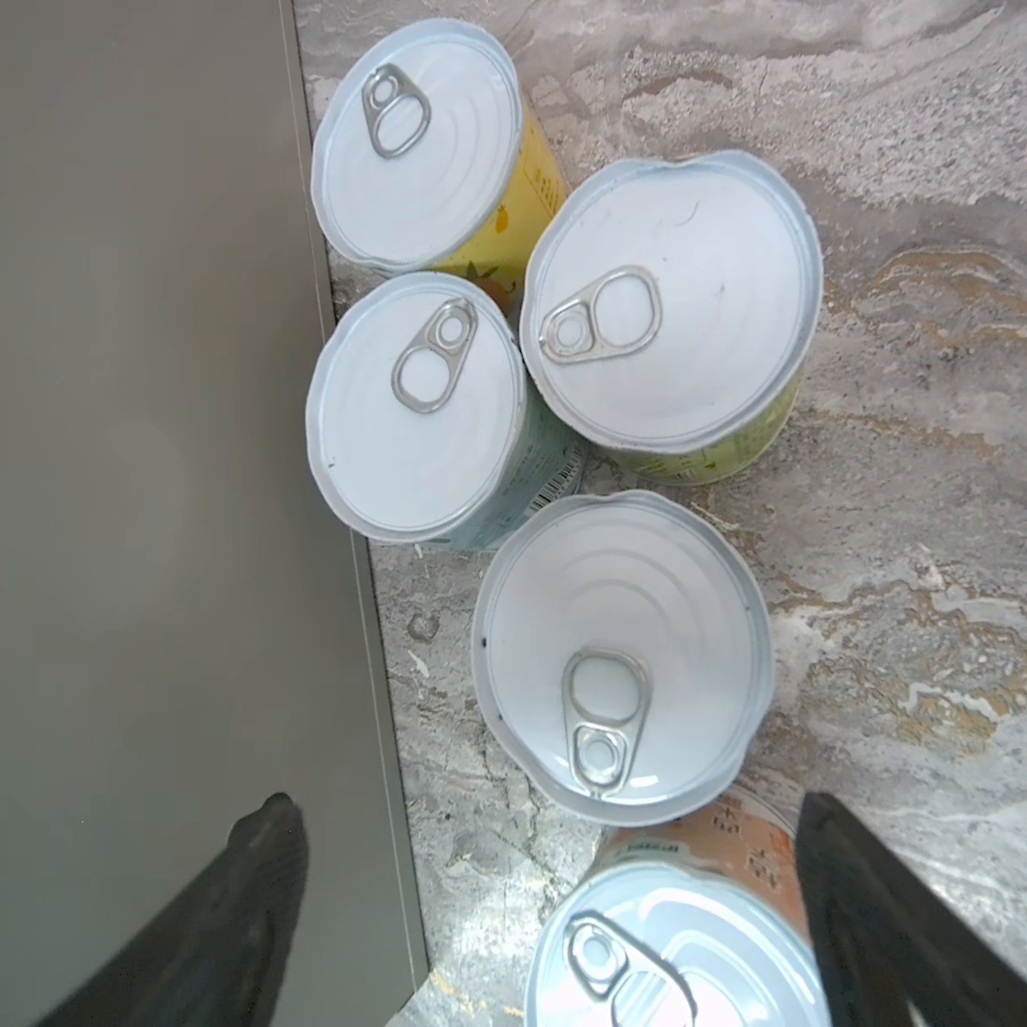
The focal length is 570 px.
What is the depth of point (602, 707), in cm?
14.0
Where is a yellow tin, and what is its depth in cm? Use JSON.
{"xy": [415, 142], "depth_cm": 17.7}
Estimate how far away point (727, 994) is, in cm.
12.7
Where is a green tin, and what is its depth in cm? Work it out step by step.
Pixel: (674, 302)
Edges: (528, 268), (811, 344)
Apparent span = √((811 - 528)² + (344 - 268)²) = 293 px
Actual span ≈ 7.5 cm
Distance = focal length · actual span / apparent span = 570 · 7.5 / 293 = 14.6 cm
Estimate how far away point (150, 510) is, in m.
0.159
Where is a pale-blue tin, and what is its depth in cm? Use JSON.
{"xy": [415, 405], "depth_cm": 16.7}
